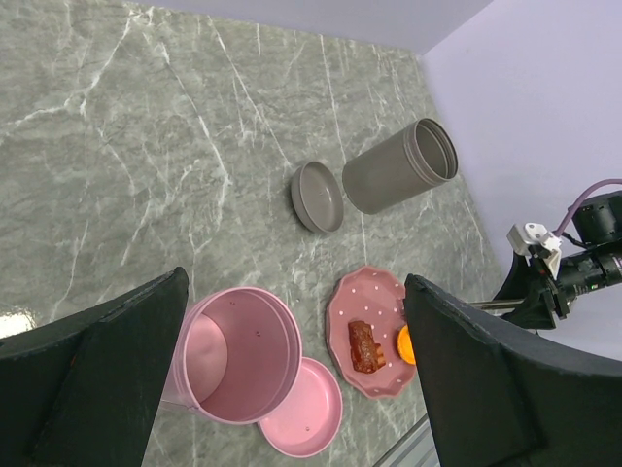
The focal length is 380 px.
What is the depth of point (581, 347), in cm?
86.1
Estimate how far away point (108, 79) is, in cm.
45.1
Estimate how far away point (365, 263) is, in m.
0.630
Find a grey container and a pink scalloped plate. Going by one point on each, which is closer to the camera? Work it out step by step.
Grey container: at (415, 161), depth ≈ 54.1 cm
Pink scalloped plate: at (367, 296), depth ≈ 60.0 cm
Compare the depths: 54.1 < 60.0
Closer: grey container
